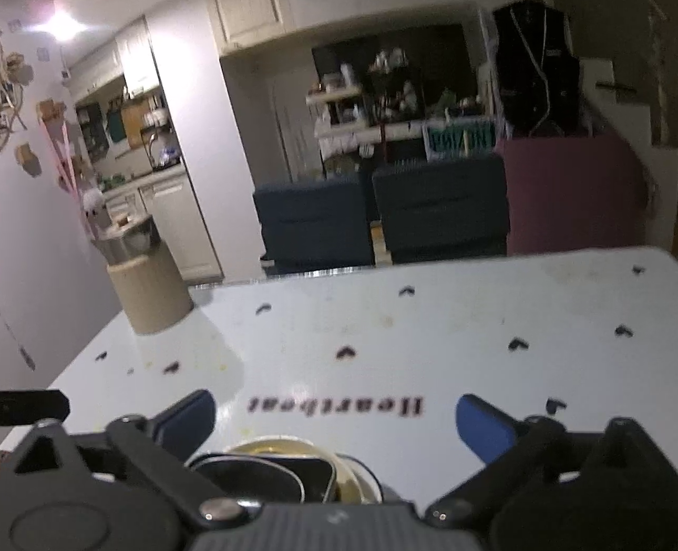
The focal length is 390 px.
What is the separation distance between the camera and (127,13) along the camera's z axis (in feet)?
5.718

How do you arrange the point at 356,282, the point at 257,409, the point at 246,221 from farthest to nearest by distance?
the point at 246,221, the point at 356,282, the point at 257,409

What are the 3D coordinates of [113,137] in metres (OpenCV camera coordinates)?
(-1.865, -1.193, 2.731)

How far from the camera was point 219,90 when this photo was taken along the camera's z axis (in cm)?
193.3

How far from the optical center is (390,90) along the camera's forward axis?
6.285 feet

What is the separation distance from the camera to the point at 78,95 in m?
2.200

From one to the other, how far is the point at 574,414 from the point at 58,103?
1.434 meters

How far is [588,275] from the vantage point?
0.561 m

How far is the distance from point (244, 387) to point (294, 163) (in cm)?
218.7

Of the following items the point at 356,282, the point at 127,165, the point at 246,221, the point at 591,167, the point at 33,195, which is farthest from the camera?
the point at 127,165

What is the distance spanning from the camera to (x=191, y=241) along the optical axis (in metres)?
2.463

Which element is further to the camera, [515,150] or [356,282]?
[515,150]

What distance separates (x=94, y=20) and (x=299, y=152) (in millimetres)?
1689

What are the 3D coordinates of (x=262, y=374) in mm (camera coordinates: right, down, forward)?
(-110, 140, 538)

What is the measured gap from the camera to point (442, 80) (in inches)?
76.98

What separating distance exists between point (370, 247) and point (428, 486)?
734 millimetres

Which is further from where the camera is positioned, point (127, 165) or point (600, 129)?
point (127, 165)

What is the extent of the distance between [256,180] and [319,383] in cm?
188.8

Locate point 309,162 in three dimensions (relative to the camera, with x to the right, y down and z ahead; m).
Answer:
(-0.194, -0.744, 2.496)

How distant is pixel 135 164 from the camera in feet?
9.004

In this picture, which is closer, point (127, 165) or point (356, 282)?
point (356, 282)

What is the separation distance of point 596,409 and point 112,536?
1.471 ft

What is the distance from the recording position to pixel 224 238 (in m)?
2.376
